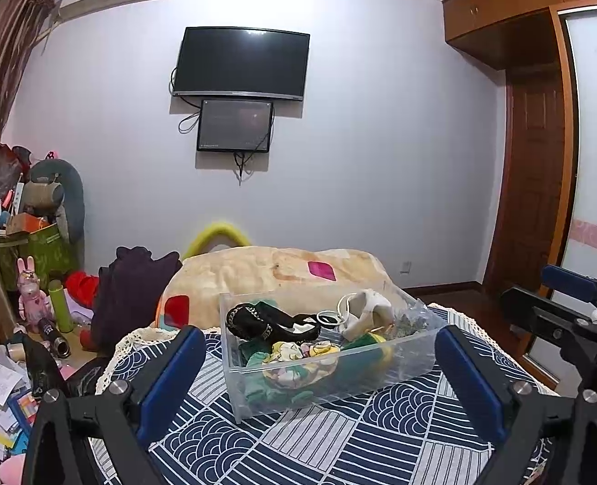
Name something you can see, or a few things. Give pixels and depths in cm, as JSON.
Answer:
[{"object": "patterned bedspread", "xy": [321, 465], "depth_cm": 19.0}]

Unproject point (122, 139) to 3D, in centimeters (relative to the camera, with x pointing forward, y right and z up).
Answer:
(128.9, -101.0, 58.3)

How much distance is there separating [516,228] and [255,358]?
225.7 centimetres

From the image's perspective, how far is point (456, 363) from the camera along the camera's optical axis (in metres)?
0.08

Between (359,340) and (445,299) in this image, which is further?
(445,299)

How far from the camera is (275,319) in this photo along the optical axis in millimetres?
338

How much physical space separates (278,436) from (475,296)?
7.787ft

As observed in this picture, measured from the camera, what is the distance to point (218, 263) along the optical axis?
0.82 m

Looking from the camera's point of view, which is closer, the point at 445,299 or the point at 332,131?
the point at 332,131

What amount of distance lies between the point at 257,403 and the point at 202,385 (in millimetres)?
91

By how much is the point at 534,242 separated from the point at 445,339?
218.1cm

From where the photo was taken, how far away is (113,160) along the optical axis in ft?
4.29

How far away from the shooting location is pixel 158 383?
0.07 metres

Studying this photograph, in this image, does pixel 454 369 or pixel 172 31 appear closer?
pixel 454 369

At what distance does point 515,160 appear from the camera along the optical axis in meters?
1.67

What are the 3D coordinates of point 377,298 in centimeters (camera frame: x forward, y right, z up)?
(35.4, 10.4, -7.3)

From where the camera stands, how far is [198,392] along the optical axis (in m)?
0.28

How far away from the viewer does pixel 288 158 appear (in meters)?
1.54
